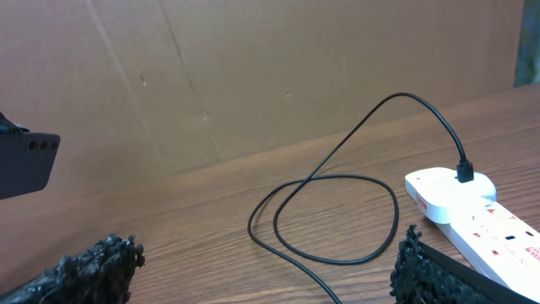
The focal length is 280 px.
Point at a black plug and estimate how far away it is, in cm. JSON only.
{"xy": [466, 171], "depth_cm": 31.3}
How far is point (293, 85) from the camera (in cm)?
58.6
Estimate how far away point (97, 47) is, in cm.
56.3
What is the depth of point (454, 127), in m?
0.500
